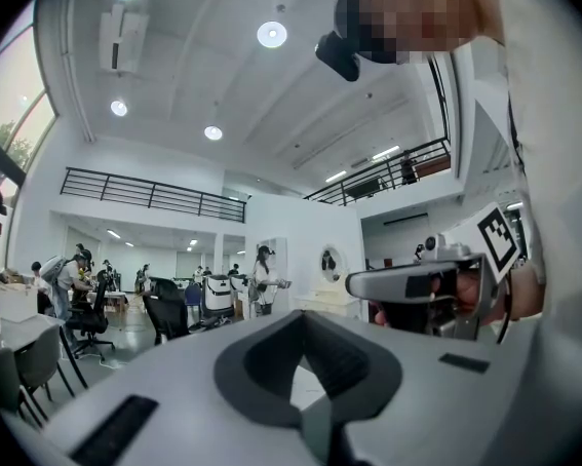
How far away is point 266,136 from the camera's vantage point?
5.099m

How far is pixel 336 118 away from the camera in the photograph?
438.3 cm

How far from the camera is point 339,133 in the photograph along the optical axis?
4.976 metres

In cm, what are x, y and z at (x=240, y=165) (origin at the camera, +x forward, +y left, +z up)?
(528.8, 184.3, 243.3)

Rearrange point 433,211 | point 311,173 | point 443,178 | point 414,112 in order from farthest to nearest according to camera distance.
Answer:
point 311,173 > point 414,112 > point 433,211 > point 443,178

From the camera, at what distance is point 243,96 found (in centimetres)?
354.1

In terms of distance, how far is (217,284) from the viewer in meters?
3.287

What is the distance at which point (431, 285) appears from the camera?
0.094 m

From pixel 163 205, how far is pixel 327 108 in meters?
5.645

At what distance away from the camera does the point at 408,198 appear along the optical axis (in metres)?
2.674

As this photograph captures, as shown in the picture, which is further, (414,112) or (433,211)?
(414,112)

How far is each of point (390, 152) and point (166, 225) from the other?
27.206ft

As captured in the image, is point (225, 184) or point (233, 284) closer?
point (233, 284)

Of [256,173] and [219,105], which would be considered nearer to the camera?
[219,105]

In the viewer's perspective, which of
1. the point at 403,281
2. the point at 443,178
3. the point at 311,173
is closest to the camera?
the point at 403,281

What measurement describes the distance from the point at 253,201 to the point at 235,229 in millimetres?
1043

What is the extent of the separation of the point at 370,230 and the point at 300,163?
4.224 meters

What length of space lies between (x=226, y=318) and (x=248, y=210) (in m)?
3.144

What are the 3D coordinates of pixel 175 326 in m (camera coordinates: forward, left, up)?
(1.072, 1.032, -0.814)

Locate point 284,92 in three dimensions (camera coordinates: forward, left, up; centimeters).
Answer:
(361.3, 25.1, 406.8)

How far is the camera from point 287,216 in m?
3.263

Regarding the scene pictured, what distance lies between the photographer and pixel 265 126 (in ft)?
15.503

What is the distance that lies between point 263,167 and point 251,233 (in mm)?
2984
